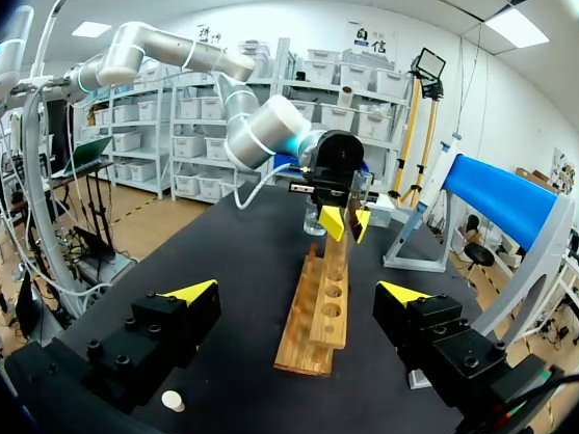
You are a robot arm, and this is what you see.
Depth-wise, which is further back, the spot at [334, 136] or the spot at [429, 74]? Answer: spot at [429, 74]
How far away does the spot at [186, 75] sit from the point where this was shot? Answer in centimeters. A rough figure will do. Leave out the unit. Answer: 178
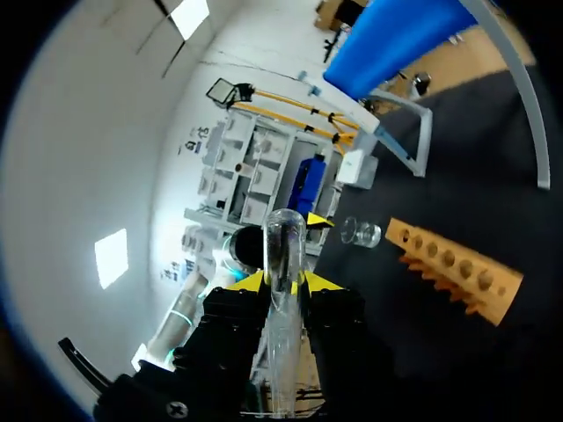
Depth-wise, which is further back, the spot at [387, 309] or the spot at [296, 131]? Answer: spot at [296, 131]
How far away does the spot at [158, 139] sit from the point where this was shot? Answer in centimeters. A rough figure will do. Leave out the unit. Answer: 194
